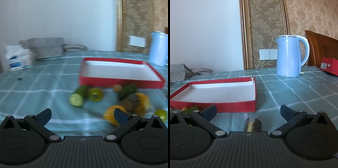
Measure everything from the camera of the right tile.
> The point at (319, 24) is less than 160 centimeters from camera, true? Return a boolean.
true
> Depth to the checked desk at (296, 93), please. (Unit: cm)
33.0 centimeters
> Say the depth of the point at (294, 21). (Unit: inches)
29.4 inches
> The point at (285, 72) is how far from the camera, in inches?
20.4 inches
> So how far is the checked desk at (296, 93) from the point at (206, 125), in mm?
330 millimeters
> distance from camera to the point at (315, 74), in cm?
52.5 centimeters
